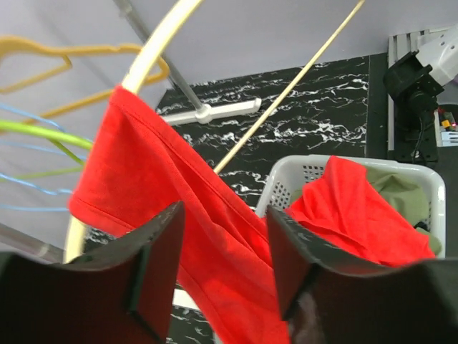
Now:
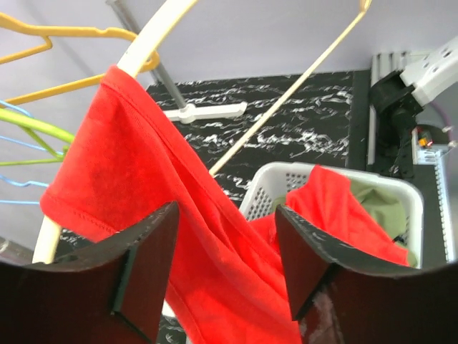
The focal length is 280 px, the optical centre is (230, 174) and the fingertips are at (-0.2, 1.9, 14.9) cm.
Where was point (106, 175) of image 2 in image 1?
[120, 178]
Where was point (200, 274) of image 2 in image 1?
[212, 263]
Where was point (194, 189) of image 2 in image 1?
[199, 186]
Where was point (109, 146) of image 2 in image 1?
[120, 154]
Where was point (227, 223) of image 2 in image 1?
[235, 214]
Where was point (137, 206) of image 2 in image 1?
[149, 204]
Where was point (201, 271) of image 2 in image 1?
[212, 260]
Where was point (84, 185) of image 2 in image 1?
[102, 188]
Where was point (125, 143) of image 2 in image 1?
[134, 151]
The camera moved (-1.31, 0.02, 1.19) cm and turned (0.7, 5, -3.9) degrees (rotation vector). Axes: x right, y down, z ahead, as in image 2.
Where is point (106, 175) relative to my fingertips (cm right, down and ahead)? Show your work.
Same point in image 1: (120, 178)
Lens distortion: small
Corrected for the turn = (120, 178) rotated by (-0.7, -5, 3.9) degrees = (91, 173)
Disparity in x = 91 − 106 = -15 px
Pixels from centre = 91 − 230 = -139 px
Depth = (focal length × move right − pixels from centre × move ahead) ÷ disparity = (280 × (-1.31) − (-139) × 1.19) ÷ (-15) = (-366.8 − (-165.41)) ÷ (-15) = -201.39 ÷ (-15) = 13.4 cm
Right of the camera = (x − centre x) × depth ÷ focal length = (106 − 230) × 13.4 ÷ 280 = -5.9 cm
Down from the camera = (y − centre y) × depth ÷ focal length = (175 − 174) × 13.4 ÷ 280 = 0.0 cm
From the fingertips = (right, down, depth) − fingertips = (-5.9, 0.0, 13.4) − (-0.2, 1.9, 14.9) = (-5.7, -1.9, -1.5) cm
Between the fingers? no
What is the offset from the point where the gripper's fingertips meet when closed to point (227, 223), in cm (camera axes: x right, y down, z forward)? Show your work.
Same point in image 1: (235, 214)
Lens distortion: small
Corrected for the turn = (235, 214) rotated by (-0.7, -5, 3.9) degrees = (208, 217)
Disparity in x = 208 − 227 = -19 px
Pixels from centre = 208 − 230 = -22 px
Depth = (focal length × move right − pixels from centre × move ahead) ÷ disparity = (280 × (-1.31) − (-22) × 1.19) ÷ (-19) = (-366.8 − (-26.18)) ÷ (-19) = -340.62 ÷ (-19) = 17.9 cm
Right of the camera = (x − centre x) × depth ÷ focal length = (227 − 230) × 17.9 ÷ 280 = -0.2 cm
Down from the camera = (y − centre y) × depth ÷ focal length = (223 − 174) × 17.9 ÷ 280 = 3.1 cm
From the fingertips = (right, down, depth) − fingertips = (-0.2, 3.1, 17.9) − (-0.2, 1.9, 14.9) = (0.0, 1.2, 3.0) cm
Between the fingers? no
